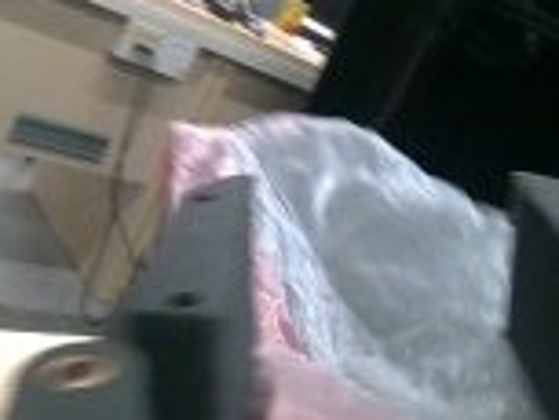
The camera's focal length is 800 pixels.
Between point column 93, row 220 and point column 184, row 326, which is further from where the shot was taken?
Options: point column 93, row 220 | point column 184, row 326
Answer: point column 93, row 220
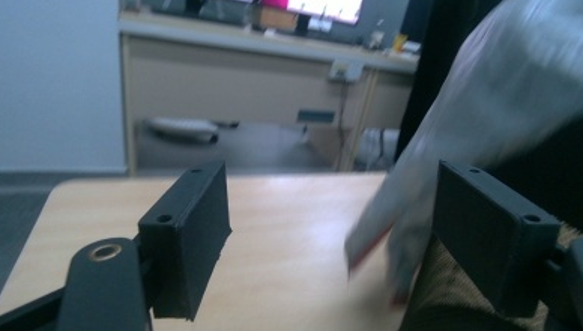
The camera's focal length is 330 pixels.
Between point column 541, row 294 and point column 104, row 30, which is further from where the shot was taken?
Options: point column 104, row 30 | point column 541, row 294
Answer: point column 104, row 30
